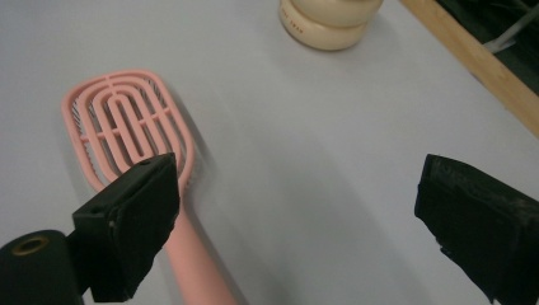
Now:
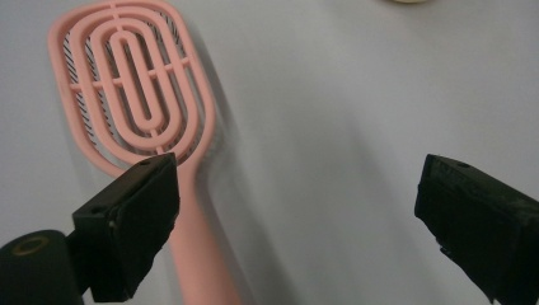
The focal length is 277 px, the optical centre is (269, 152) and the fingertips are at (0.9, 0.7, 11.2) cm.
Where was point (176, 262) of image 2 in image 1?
[174, 268]
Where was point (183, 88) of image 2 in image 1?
[167, 130]
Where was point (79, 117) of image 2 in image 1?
[88, 160]
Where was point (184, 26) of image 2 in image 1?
[164, 85]
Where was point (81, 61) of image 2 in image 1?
[87, 119]
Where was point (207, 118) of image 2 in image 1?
[188, 151]
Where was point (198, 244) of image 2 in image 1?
[192, 251]
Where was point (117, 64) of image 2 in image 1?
[114, 118]
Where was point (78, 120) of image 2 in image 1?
[87, 162]
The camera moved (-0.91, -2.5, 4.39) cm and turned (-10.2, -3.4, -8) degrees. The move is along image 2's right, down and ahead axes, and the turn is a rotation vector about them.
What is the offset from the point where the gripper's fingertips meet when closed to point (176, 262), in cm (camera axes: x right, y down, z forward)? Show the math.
In image 1: (174, 268)
Lens distortion: small
Corrected for the turn = (174, 268) rotated by (10.2, 3.4, 8) degrees = (186, 200)
Shift in y = 200 - 262 = -62 px
Pixels from centre = 200 - 152 = 48 px
Depth = (focal length × move down - pixels from centre × move ahead) / shift = (277 × (-2.5) - 48 × 4.39) / (-62) = (-692.5 - 210.72) / (-62) = -903.22 / (-62) = 14.6 cm
Right of the camera = (x - centre x) × depth / focal length = (176 - 269) × 14.6 / 277 = -4.9 cm
Down from the camera = (y - centre y) × depth / focal length = (262 - 152) × 14.6 / 277 = 5.8 cm
From the fingertips = (right, down, depth) - fingertips = (-4.9, 5.8, 14.6) - (0.9, 0.7, 11.2) = (-5.8, 5.1, 3.4) cm
If I closed now, would that point be between the fingertips? no
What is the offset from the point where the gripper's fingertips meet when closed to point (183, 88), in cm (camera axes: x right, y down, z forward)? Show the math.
In image 1: (167, 130)
Lens distortion: small
Corrected for the turn = (167, 130) rotated by (10.2, 3.4, 8) degrees = (190, 67)
Shift in y = 67 - 88 = -21 px
Pixels from centre = 67 - 152 = -85 px
Depth = (focal length × move down - pixels from centre × move ahead) / shift = (277 × (-2.5) - (-85) × 4.39) / (-21) = (-692.5 - (-373.15)) / (-21) = -319.35 / (-21) = 15.2 cm
Right of the camera = (x - centre x) × depth / focal length = (183 - 269) × 15.2 / 277 = -4.7 cm
Down from the camera = (y - centre y) × depth / focal length = (88 - 152) × 15.2 / 277 = -3.5 cm
From the fingertips = (right, down, depth) - fingertips = (-4.7, -3.5, 15.2) - (0.9, 0.7, 11.2) = (-5.6, -4.2, 4.0) cm
If I closed now, would that point be between the fingertips? no
